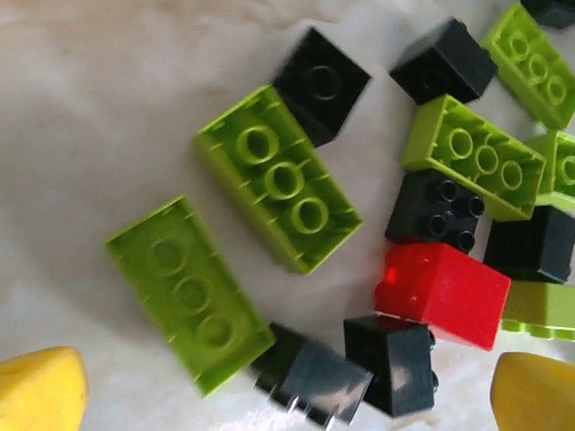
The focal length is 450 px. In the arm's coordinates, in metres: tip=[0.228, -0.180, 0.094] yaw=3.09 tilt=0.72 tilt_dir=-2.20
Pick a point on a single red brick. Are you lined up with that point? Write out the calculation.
Single red brick: pixel (441, 290)
Where the gripper would land, going straight down: (201, 330)
Error right in the image: about 0.086 m
Error up in the image: about 0.013 m
Image right, in the arm's axes = (cos(yaw), sin(yaw)) = (cos(3.09), sin(3.09)) = (-0.999, 0.052)
Image up, in the arm's axes = (-sin(yaw), cos(yaw)) = (-0.052, -0.999)
Move = error right * image right + error up * image up = 0.086 * (-0.999, 0.052) + 0.013 * (-0.052, -0.999) = (-0.087, -0.009) m
New position = tip + move = (0.228, -0.180) + (-0.087, -0.009) = (0.141, -0.189) m
Distance to move = sqrt((-0.087)^2 + (-0.009)^2) = 0.087 m
Lined up (within 0.02 m)? 0.087 >= 0.02, so no
